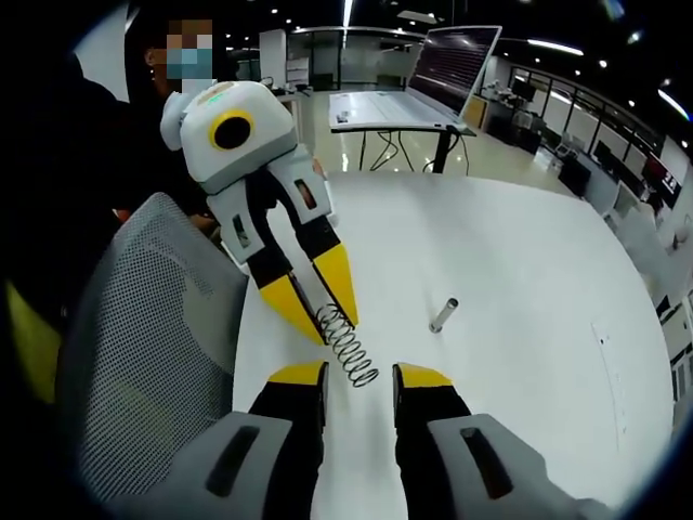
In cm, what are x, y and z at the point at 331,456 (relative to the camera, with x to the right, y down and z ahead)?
(-2.3, 18.4, 16.1)

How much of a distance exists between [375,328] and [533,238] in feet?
1.28

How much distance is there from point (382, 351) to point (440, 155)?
1.951 ft

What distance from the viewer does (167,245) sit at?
0.594 feet

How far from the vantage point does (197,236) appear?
22.5 cm

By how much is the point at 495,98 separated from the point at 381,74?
271.4cm

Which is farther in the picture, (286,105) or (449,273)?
(286,105)

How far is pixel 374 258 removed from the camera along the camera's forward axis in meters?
0.32

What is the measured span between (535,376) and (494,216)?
0.33 m

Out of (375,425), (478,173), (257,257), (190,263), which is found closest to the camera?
(257,257)

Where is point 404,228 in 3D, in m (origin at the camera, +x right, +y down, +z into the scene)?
(0.080, -0.059, 0.367)

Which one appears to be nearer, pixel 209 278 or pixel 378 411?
pixel 378 411

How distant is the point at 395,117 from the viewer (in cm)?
36.3

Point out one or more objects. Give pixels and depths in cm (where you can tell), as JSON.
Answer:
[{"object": "thin wire spring", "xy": [347, 343]}, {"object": "bare metal pin", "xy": [442, 316], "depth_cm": 22.7}]

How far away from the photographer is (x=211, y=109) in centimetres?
8.5

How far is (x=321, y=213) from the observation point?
140mm

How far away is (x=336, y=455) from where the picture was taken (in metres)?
0.16

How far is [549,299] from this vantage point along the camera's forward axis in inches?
10.92
